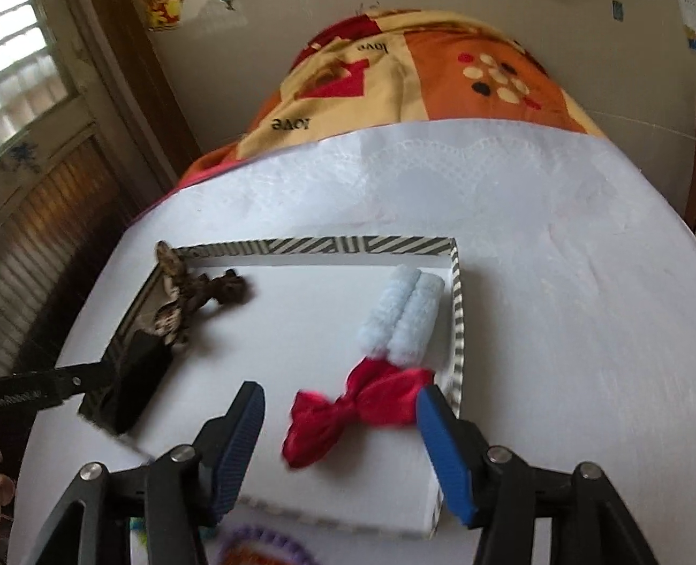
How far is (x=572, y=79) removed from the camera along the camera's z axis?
0.46m

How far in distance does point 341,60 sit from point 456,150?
1.018ft

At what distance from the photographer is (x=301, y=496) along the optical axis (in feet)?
0.61

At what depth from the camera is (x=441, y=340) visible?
0.785ft

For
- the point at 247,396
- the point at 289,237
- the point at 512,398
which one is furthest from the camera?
the point at 289,237

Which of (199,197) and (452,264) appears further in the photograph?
(199,197)

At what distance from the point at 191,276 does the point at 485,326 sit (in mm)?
318

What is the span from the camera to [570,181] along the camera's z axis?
0.30m

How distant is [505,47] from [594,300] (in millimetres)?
471

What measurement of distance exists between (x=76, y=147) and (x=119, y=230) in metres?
0.21

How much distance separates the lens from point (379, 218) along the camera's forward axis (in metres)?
0.33

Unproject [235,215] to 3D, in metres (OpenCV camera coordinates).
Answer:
(-0.137, -0.084, 0.381)

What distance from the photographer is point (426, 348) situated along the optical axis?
23.4 centimetres

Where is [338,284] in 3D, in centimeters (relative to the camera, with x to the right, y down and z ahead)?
(-0.9, 0.2, 30.7)

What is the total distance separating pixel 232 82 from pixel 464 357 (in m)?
0.72

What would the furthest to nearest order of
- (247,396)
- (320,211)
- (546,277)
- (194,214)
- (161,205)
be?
(161,205) > (194,214) > (320,211) > (546,277) > (247,396)

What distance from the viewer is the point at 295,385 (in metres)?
0.25

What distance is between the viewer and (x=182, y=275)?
0.34 meters

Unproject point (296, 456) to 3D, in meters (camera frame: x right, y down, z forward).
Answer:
(-0.030, 0.103, 0.175)

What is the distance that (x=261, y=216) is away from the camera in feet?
1.21

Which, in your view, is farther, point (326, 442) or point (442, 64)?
point (442, 64)

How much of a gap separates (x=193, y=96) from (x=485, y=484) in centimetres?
86.2

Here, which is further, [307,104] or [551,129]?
[307,104]
